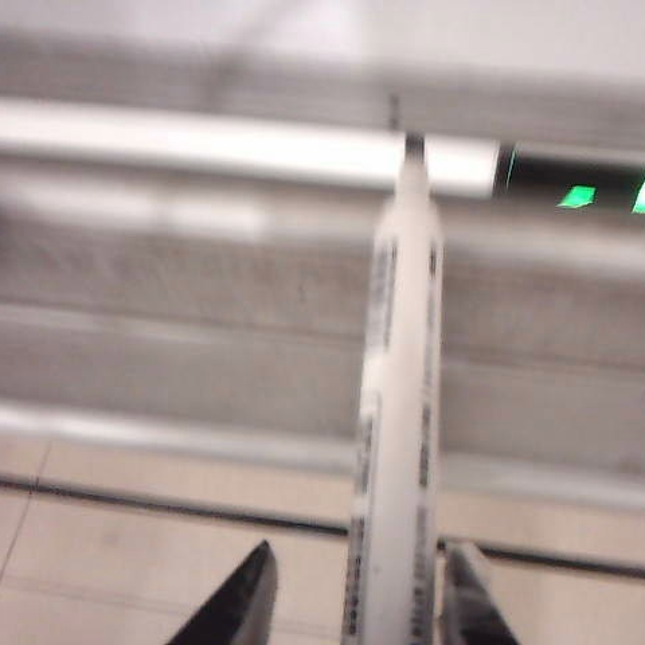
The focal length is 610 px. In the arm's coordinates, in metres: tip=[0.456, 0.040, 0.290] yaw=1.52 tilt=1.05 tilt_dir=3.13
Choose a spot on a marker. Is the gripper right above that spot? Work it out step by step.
Marker: pixel (398, 405)
Going straight down, the gripper lands at: (355, 558)
Error right in the picture ≈ 0.006 m
Error up in the picture ≈ 0.025 m
Picture right, in the arm's axes = (cos(yaw), sin(yaw)) = (cos(1.52), sin(1.52)) = (0.051, 0.999)
Picture up, in the arm's axes = (-sin(yaw), cos(yaw)) = (-0.999, 0.051)
Move = error right × picture right + error up × picture up = 0.006 × (0.051, 0.999) + 0.025 × (-0.999, 0.051) = (-0.025, 0.007) m
Goal = tip + move = (0.456, 0.040) + (-0.025, 0.007) = (0.431, 0.047) m
Distance to move = √((-0.025)² + 0.007²) = 0.026 m
Lined up (within 0.02 m)? 0.026 ≥ 0.02, so no
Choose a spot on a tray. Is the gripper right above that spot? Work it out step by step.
Tray: pixel (176, 133)
Going straight down, the gripper lands at: (355, 558)
Error right in the picture ≈ -0.049 m
Error up in the picture ≈ 0.093 m
Picture right, in the arm's axes = (cos(yaw), sin(yaw)) = (cos(1.52), sin(1.52)) = (0.051, 0.999)
Picture up, in the arm's axes = (-sin(yaw), cos(yaw)) = (-0.999, 0.051)
Move = error right × picture right + error up × picture up = -0.049 × (0.051, 0.999) + 0.093 × (-0.999, 0.051) = (-0.095, -0.044) m
Goal = tip + move = (0.456, 0.040) + (-0.095, -0.044) = (0.361, -0.004) m
Distance to move = √((-0.095)² + (-0.044)²) = 0.105 m
Lined up (within 0.02 m)? 0.105 ≥ 0.02, so no
